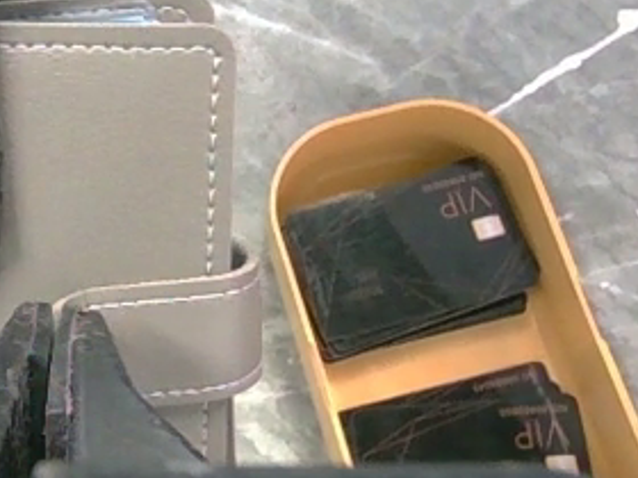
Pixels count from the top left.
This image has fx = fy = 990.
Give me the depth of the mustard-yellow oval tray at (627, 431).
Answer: 38.0 centimeters
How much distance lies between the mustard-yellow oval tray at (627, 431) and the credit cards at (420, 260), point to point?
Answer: 9.3 centimeters
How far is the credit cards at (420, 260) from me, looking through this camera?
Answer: 40.5 centimeters
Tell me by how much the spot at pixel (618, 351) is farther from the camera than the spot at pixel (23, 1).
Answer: 27.1 centimeters
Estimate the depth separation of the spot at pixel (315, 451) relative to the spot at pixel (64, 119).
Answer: 25.3 centimeters
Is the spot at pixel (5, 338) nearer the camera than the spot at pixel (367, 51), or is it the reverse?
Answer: The spot at pixel (5, 338)
